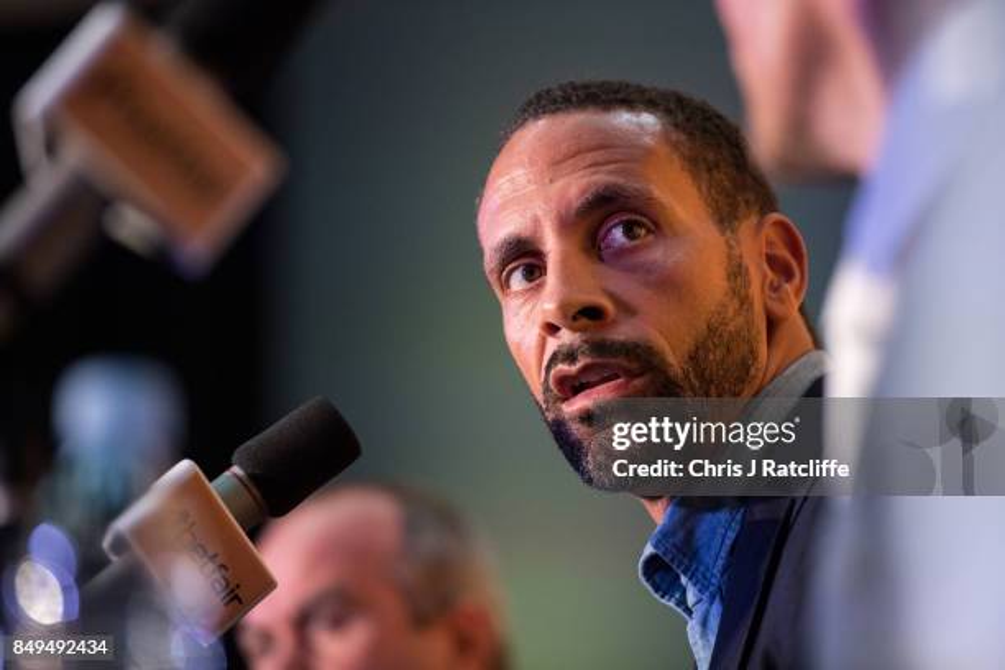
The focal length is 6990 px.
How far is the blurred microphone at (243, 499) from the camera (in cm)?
366.4
